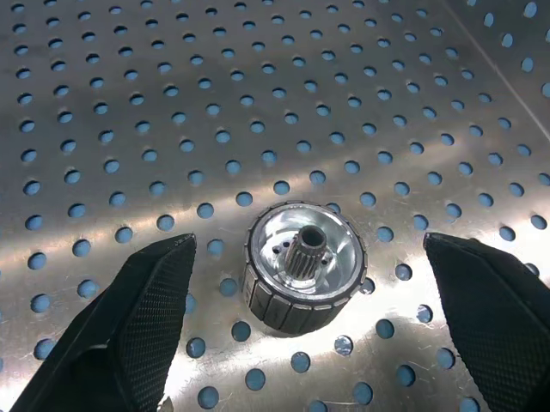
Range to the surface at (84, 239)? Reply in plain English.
In camera coordinates, the surface at (84, 239) has a depth of 141 mm.
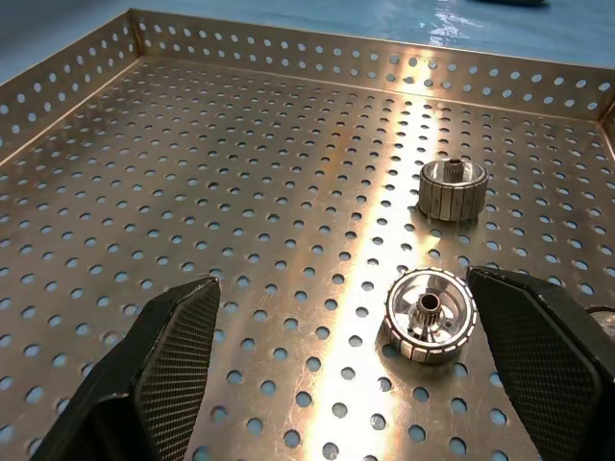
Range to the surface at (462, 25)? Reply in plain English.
In camera coordinates, the surface at (462, 25) has a depth of 410 mm.
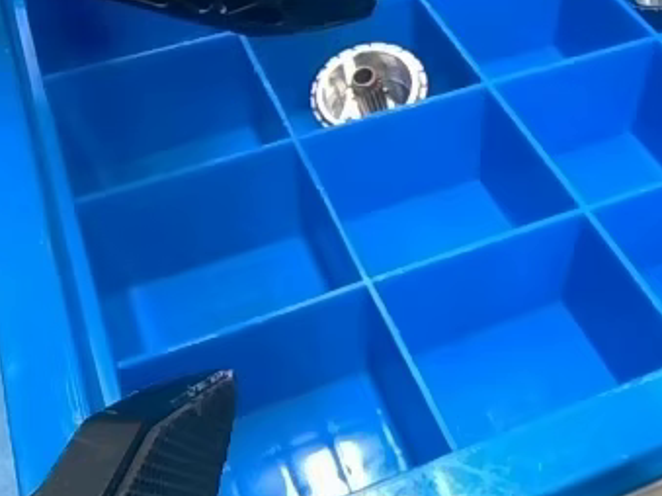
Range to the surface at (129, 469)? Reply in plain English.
In camera coordinates, the surface at (129, 469) has a depth of 72 mm.
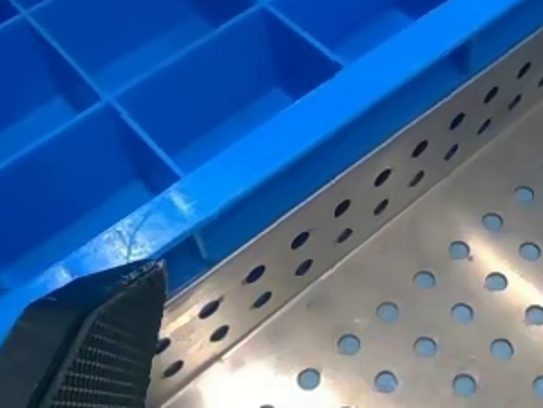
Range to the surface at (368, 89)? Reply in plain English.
In camera coordinates, the surface at (368, 89) has a depth of 184 mm.
